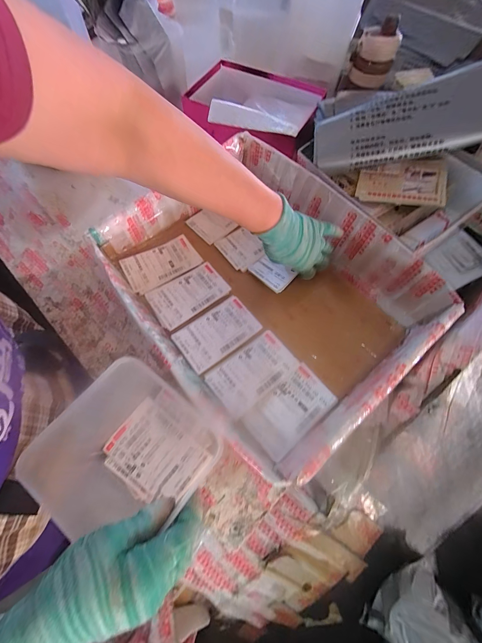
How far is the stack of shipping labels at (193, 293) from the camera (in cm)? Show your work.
Edges: (156, 316), (219, 274)
True size: about 13.5 cm
Size in the image = sqrt((219 - 156)^2 + (316 - 274)^2) = 76 px
Focal length: about 270 px
Distance from the camera = focal length * true size / size in the image = 270 * 13.5 / 76 = 48.0 cm
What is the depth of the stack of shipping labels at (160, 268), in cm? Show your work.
Edges: (126, 279), (192, 246)
True size: about 14.0 cm
Size in the image = sqrt((192 - 126)^2 + (279 - 246)^2) = 74 px
Distance from the camera = focal length * true size / size in the image = 270 * 14.0 / 74 = 51.1 cm
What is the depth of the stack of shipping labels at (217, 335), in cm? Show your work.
Edges: (184, 357), (248, 310)
True size: about 13.3 cm
Size in the image = sqrt((248 - 184)^2 + (357 - 310)^2) = 79 px
Distance from the camera = focal length * true size / size in the image = 270 * 13.3 / 79 = 45.5 cm
